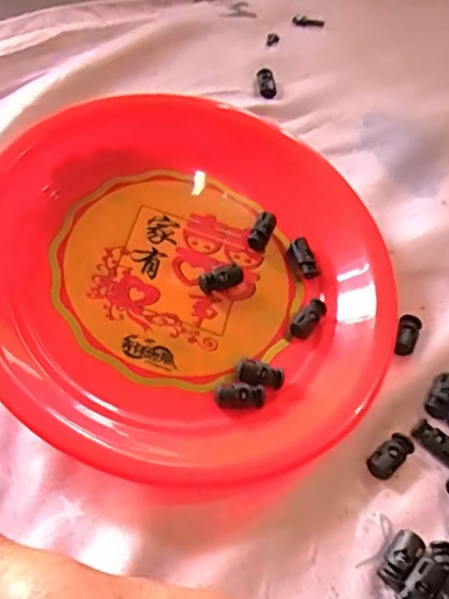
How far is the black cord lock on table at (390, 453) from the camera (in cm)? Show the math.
Opposite edges: (407, 435), (372, 475)
Actual span ≈ 2.9 cm
Apparent span = sqrt((407 - 372)^2 + (475 - 435)^2) = 53 px
Focal length ≈ 600 px
Depth = focal length * actual span / apparent span = 600 * 2.9 / 53 = 32.8 cm
